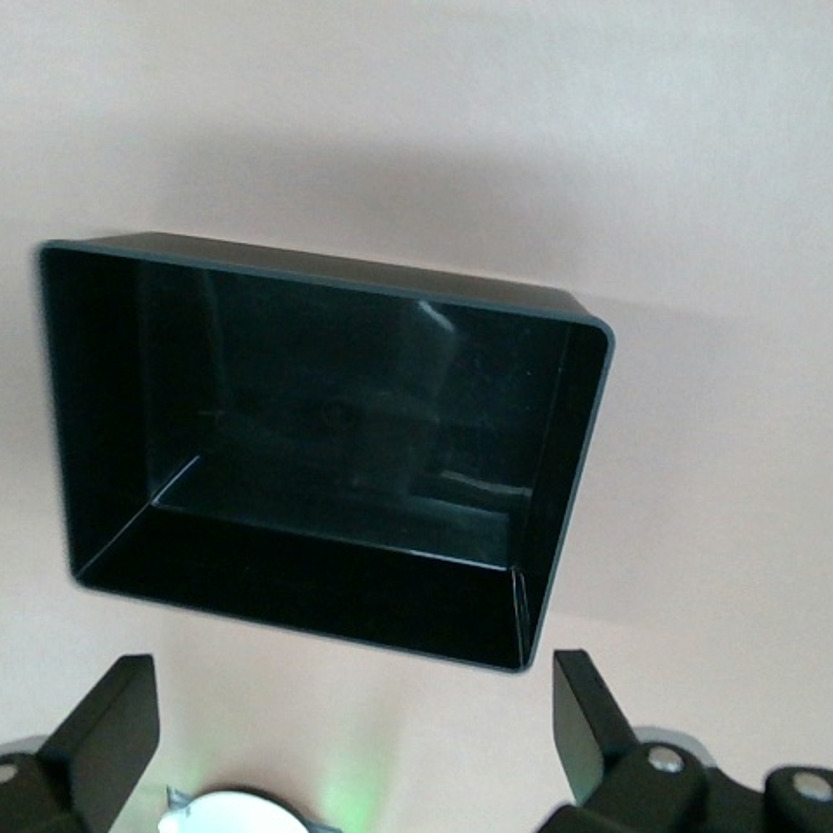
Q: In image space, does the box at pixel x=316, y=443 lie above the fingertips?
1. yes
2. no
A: 1
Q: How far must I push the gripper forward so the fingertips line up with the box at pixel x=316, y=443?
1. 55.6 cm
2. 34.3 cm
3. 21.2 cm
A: 2
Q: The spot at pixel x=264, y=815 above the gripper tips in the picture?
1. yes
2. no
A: 2
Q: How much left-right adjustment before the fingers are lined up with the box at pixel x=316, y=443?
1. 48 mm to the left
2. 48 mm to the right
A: 1
